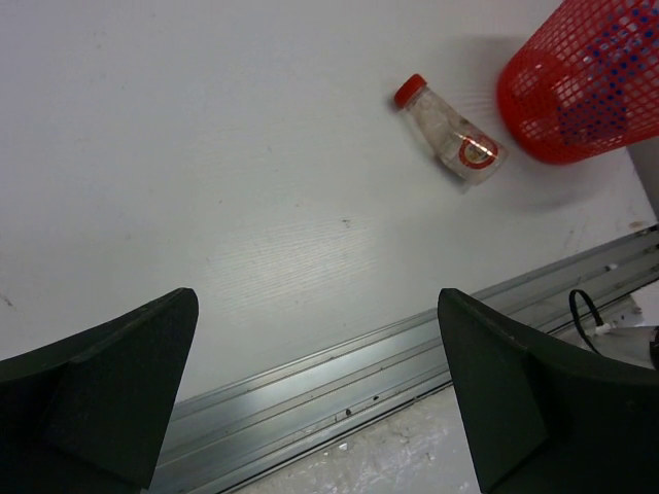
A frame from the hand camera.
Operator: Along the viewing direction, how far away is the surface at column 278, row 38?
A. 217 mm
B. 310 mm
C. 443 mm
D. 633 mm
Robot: C. 443 mm
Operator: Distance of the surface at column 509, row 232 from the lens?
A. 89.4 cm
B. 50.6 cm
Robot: B. 50.6 cm
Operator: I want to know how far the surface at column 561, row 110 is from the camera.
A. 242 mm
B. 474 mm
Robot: B. 474 mm
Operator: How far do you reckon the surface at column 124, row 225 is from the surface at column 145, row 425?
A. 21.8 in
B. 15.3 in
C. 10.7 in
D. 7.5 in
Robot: C. 10.7 in
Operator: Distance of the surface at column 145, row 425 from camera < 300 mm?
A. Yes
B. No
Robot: A. Yes
